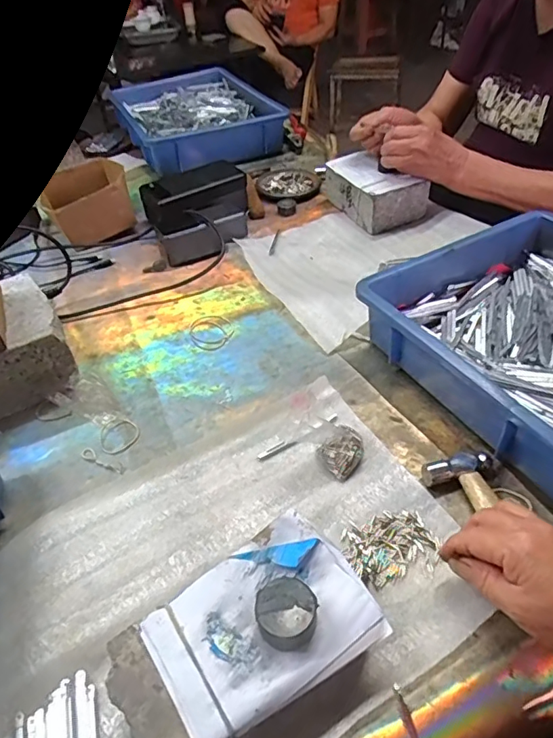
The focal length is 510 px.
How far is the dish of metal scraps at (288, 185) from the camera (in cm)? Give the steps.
Endpoints: (255, 183), (321, 186)
True size ≈ 11.7 cm
Size in the image = √((321 − 255)² + (186 − 183)²) = 66 px
Depth = focal length × true size ÷ size in the image = 510 × 11.7 ÷ 66 = 90.4 cm
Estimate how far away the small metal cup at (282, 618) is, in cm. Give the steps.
Endpoints: (286, 575), (286, 651)
True size ≈ 4.9 cm
Size in the image = 651 − 575 = 76 px
Depth = focal length × true size ÷ size in the image = 510 × 4.9 ÷ 76 = 32.9 cm
